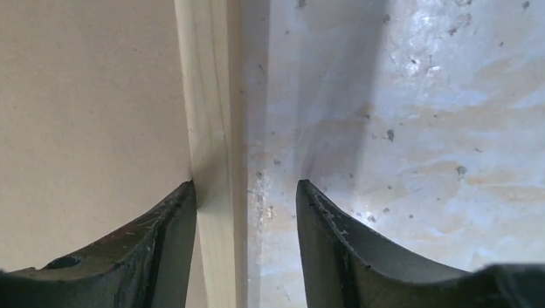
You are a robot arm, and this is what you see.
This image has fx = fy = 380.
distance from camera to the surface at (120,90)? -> 133 millimeters
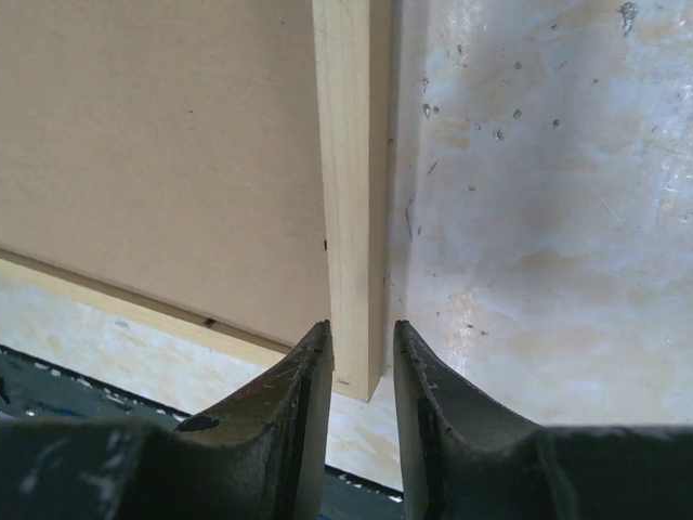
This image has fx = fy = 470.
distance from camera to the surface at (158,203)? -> 202 millimeters
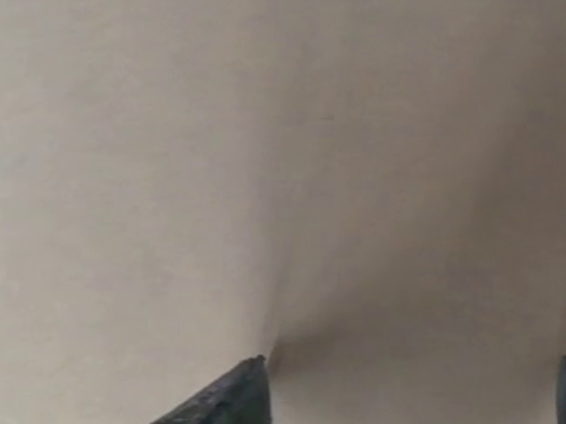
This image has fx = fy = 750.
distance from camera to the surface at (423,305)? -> 148 millimeters
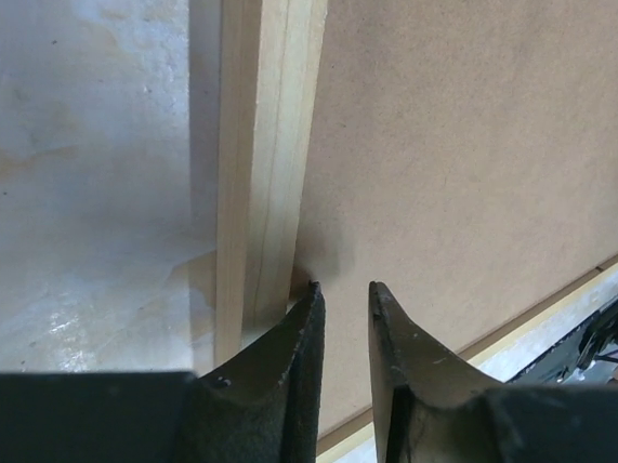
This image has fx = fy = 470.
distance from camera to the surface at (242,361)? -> 86 millimeters
